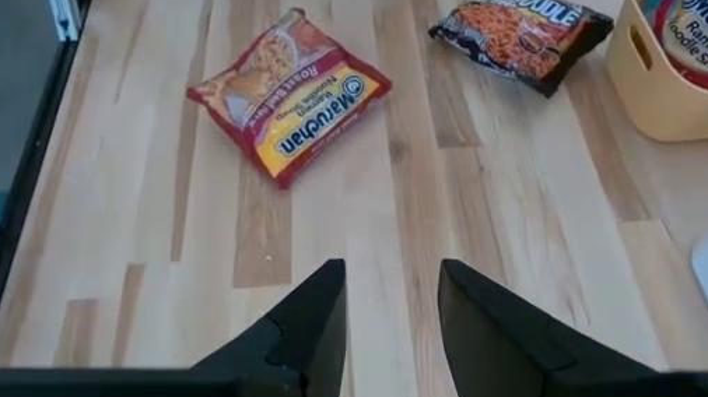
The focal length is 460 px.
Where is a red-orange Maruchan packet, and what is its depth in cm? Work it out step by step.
Pixel: (297, 88)
Opposite edges: (234, 141), (337, 44)
Apparent span = √((337 − 234)² + (141 − 44)²) = 141 px
Real span ≈ 12.7 cm
Depth = focal length × real span / apparent span = 460 × 12.7 / 141 = 41.4 cm
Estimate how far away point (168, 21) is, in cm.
50.4
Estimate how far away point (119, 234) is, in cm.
38.2
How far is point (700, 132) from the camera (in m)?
0.376
